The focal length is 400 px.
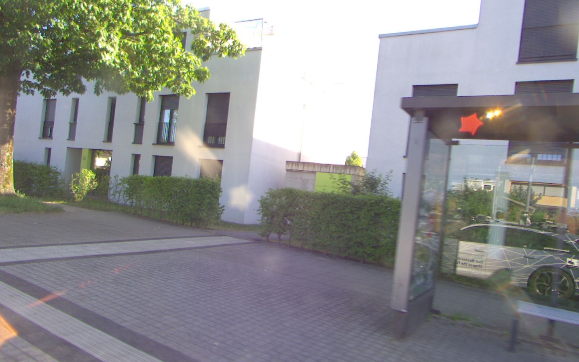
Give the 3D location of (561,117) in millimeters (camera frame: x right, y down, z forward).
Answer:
(2670, -592, 3981)

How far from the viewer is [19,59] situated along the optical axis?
11.4m

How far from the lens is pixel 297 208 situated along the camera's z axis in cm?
947

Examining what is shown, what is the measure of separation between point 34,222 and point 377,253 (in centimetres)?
769

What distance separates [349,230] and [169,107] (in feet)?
44.3

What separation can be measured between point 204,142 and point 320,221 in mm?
10335

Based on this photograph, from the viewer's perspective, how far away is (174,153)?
61.5ft

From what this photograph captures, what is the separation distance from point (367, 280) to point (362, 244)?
1.97 meters

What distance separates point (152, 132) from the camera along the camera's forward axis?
19.6 metres

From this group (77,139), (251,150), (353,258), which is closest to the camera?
(353,258)

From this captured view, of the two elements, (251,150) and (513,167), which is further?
(251,150)

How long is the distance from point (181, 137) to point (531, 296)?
50.2 ft

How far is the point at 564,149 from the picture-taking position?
14.5ft

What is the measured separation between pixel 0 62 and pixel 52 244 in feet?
22.5

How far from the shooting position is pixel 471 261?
7.54 meters

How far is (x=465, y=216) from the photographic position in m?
7.50

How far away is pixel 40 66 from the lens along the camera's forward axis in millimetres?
11560

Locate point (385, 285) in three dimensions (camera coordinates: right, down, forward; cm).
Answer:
(158, 166, 652)

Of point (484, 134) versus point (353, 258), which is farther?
point (353, 258)

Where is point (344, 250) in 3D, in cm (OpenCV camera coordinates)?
(123, 149, 886)

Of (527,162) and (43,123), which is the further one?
(43,123)

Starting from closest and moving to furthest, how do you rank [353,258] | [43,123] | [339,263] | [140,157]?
[339,263]
[353,258]
[140,157]
[43,123]

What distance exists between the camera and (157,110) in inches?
772
